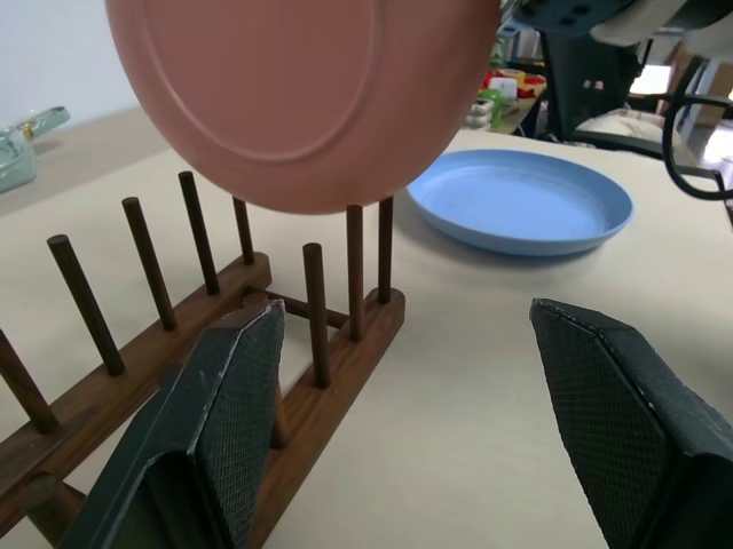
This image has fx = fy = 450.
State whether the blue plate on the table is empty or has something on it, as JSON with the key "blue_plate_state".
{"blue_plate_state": "empty"}

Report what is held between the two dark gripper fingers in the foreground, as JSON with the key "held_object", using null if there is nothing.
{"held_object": null}

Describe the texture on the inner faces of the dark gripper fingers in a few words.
fine grid-like mesh

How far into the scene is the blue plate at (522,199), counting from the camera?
43.2 centimetres

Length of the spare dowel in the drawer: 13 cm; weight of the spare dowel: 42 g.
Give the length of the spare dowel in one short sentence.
The spare dowel is 13 cm long.

